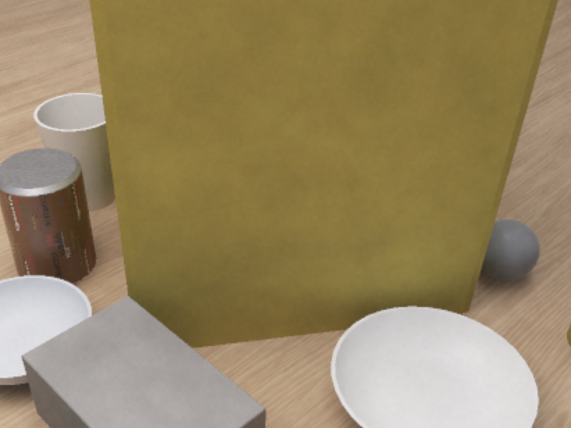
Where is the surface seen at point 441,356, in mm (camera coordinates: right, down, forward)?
(127, 117, 577)

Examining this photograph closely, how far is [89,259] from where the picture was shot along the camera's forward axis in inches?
25.16

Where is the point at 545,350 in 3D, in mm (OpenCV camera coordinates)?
(218, 116, 597)

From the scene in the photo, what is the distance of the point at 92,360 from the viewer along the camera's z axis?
477 millimetres

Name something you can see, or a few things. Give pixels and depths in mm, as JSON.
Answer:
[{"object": "bowl", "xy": [434, 384], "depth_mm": 555}, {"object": "ball", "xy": [510, 250], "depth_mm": 634}]

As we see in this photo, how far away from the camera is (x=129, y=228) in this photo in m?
0.500

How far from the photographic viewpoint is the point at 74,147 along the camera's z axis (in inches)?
26.59

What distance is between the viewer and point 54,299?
1.952 feet

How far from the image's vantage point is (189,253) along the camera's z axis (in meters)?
0.521

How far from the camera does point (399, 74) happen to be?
0.474 m

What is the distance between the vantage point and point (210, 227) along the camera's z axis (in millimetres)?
511
